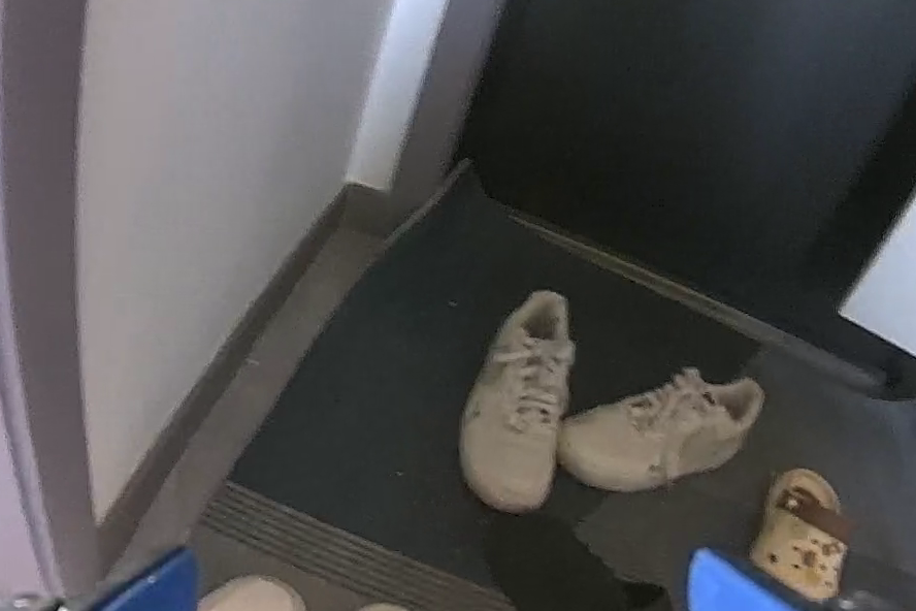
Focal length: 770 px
[request] A tool is carried from the dark doormat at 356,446 straight over to the white sneaker at 517,404. Does it head right or left in the picture?
[reply] right
[request] If you numbered the dark doormat and the white sneaker at 517,404 from left to right, which would get number 1: the white sneaker at 517,404 or the dark doormat?
[reply] the dark doormat
[request] In a horizontally flipped, selfie-style version of this photo, is the pale sneaker at 683,427 on the right or left?
[reply] left
[request] Scanning this photo from top to bottom, which do you reach first, the brown slipper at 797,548 or the pale sneaker at 683,427?
[reply] the pale sneaker
